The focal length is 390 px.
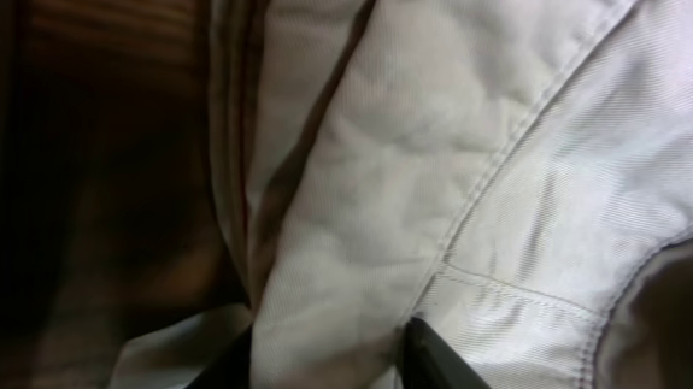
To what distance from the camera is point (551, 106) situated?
0.347ft

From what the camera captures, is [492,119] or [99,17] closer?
[99,17]

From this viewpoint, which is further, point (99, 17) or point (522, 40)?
point (522, 40)

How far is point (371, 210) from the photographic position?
0.088 metres

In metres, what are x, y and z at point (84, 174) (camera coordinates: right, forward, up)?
(-0.055, 0.082, 0.004)

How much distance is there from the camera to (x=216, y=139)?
86 millimetres

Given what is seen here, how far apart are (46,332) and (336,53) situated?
0.089 metres

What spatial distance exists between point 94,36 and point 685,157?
169mm

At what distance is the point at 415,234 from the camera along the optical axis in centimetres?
9.4

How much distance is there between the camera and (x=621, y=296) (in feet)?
0.434

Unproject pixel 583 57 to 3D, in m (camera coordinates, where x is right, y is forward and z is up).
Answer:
(0.064, 0.106, 0.037)

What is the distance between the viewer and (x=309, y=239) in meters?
0.085

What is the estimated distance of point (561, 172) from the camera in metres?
0.114

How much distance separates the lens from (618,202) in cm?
12.7

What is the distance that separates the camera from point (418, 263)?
0.095 m

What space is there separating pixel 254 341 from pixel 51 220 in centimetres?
5.0

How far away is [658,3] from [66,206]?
0.523 feet

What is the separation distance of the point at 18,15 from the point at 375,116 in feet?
0.239

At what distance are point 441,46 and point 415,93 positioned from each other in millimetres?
14

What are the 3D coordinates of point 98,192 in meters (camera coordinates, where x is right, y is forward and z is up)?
(-0.053, 0.083, 0.001)
